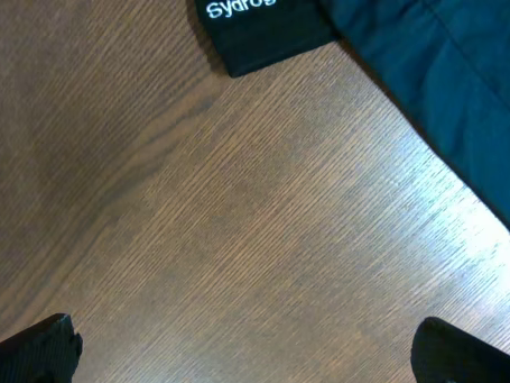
sideways alignment to the dark navy garment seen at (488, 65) = 14 cm right.
the dark navy garment distance from viewpoint = 21 cm.
EE vertical move in image to aim at the dark navy garment = Up.
